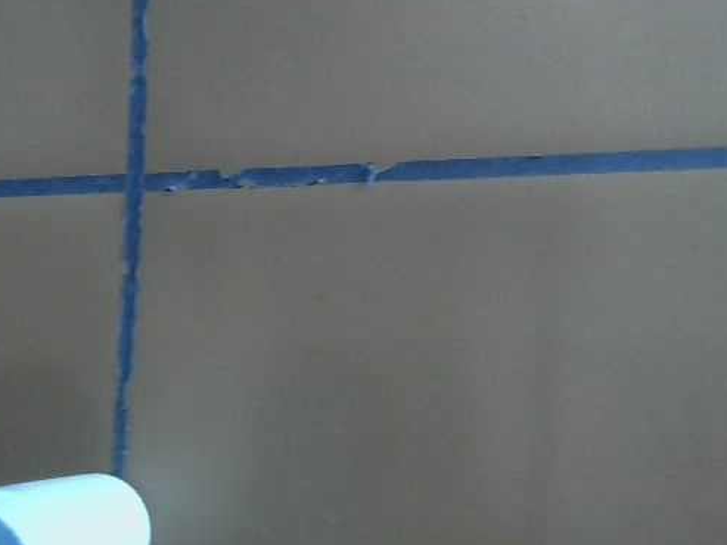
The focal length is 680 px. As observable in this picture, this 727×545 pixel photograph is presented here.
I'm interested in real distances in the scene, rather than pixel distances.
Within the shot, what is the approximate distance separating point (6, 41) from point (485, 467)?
341 mm

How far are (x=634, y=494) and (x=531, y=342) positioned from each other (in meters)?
0.080

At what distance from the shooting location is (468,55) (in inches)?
13.16

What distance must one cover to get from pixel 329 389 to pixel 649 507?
154 millimetres

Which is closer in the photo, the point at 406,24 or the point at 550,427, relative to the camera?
the point at 550,427

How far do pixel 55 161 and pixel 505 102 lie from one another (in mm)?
238

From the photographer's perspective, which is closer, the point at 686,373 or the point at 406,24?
the point at 686,373

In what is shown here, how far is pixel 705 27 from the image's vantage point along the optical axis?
0.318 m

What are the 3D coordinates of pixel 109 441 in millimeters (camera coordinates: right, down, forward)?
(-128, 85, 348)

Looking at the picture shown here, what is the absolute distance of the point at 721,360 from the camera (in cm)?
30.8

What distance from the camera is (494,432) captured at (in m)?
0.321

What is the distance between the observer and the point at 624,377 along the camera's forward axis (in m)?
0.314

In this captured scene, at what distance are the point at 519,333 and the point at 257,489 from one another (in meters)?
0.147

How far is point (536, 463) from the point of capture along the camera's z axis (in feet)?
1.041

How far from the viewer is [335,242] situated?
338 mm

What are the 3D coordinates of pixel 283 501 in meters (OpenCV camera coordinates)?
(-0.038, 0.110, 0.333)

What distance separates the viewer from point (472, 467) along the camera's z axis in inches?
12.65

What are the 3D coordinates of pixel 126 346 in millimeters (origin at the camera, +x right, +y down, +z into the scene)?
(-122, 38, 351)

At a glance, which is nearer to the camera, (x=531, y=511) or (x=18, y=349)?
(x=531, y=511)

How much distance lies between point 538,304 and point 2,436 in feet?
0.923

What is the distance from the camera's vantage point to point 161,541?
1.118ft
